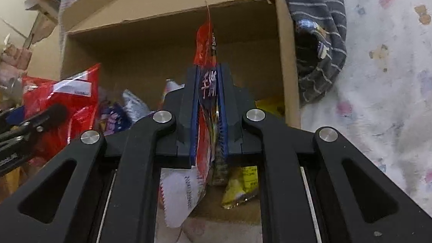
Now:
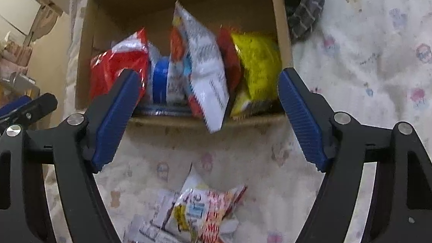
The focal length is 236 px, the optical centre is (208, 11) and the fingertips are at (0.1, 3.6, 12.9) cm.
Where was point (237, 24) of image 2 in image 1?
[240, 79]
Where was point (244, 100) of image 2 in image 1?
[237, 189]
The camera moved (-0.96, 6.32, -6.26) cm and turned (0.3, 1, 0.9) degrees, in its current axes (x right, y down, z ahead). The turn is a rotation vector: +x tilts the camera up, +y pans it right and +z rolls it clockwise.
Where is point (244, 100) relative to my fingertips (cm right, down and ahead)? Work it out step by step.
Same point in image 1: (237, 189)
Lens distortion: too large to triangulate
Depth by eye ≈ 21.7 cm
Right of the camera ≈ 3.5 cm
Down from the camera ≈ 8.7 cm
Offset = (right, down, depth) - fingertips = (3.5, 8.7, 21.7) - (0.1, 3.6, 12.9) = (3.4, 5.1, 8.8) cm
Would the fingertips close on that exact spot? no
